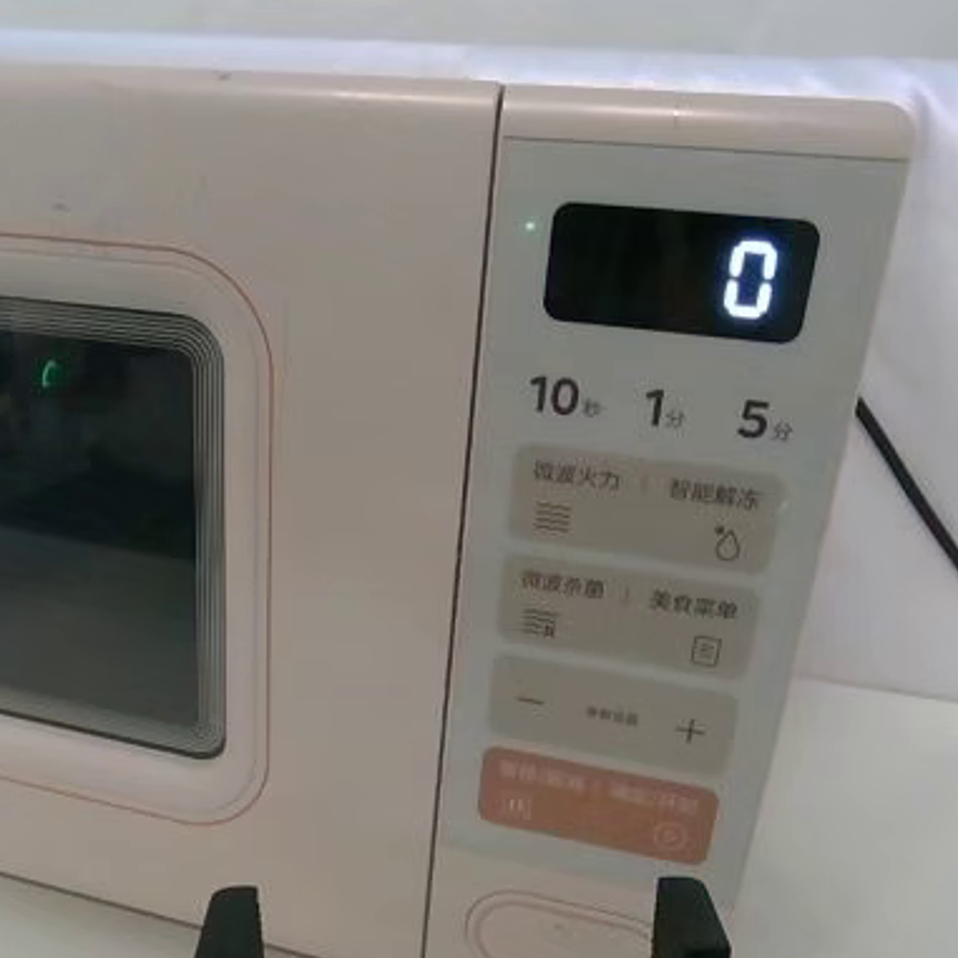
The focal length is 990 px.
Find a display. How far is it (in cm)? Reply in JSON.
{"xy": [649, 270], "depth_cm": 19.4}
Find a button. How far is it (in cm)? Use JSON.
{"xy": [582, 949], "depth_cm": 25.7}
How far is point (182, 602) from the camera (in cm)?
26.0
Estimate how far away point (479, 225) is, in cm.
20.0
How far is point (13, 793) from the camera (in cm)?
29.9
